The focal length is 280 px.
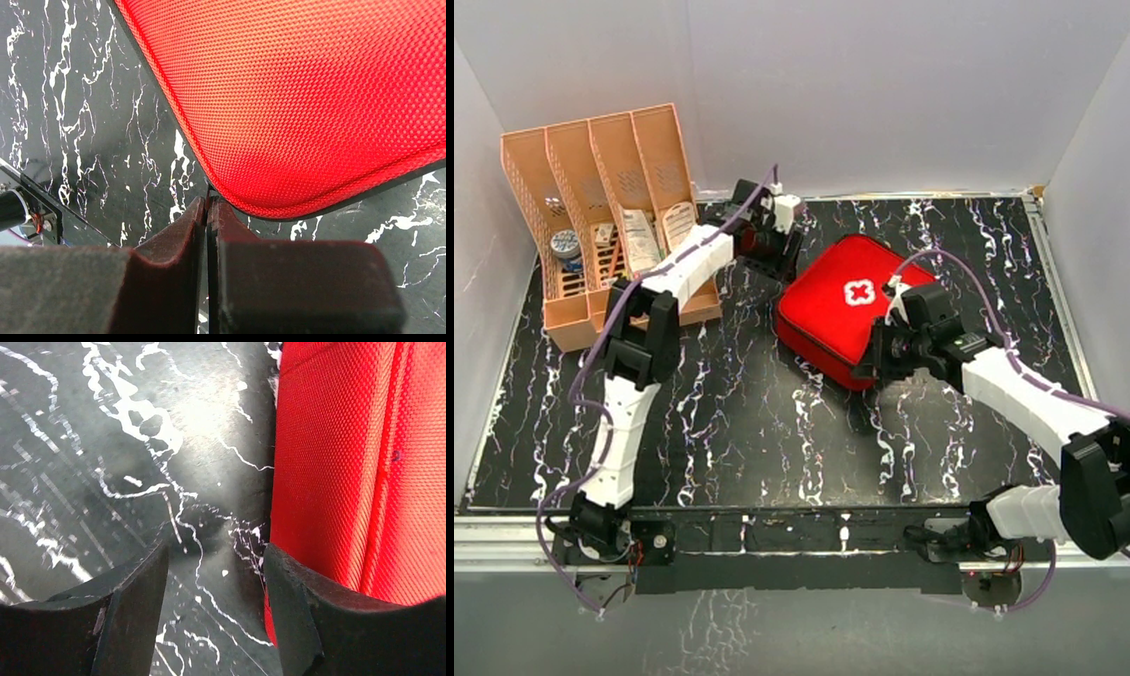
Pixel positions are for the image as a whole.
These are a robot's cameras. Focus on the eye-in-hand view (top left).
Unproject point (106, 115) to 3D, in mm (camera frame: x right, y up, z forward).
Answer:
(-134, 62, 314)

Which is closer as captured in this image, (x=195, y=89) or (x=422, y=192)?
(x=195, y=89)

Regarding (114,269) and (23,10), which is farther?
(23,10)

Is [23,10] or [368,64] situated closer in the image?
[368,64]

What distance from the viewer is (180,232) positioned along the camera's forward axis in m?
0.091

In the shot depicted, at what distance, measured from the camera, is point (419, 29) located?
0.084 meters

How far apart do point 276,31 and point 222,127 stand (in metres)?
0.044

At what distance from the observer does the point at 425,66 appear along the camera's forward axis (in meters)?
0.085

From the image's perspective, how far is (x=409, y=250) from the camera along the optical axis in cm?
18.5

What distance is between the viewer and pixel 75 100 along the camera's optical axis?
13.32 inches

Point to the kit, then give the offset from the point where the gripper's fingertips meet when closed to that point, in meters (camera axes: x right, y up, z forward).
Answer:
(306, 90), offset (0.039, 0.046, -0.048)

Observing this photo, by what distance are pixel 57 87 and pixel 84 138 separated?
0.077 m

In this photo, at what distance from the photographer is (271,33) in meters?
0.104

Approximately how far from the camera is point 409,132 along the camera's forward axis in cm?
9.0

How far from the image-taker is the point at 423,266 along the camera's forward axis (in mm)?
183

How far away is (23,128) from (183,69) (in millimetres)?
425

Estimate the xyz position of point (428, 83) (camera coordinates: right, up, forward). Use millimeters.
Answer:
(64, 27, 85)

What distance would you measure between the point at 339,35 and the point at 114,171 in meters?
0.299
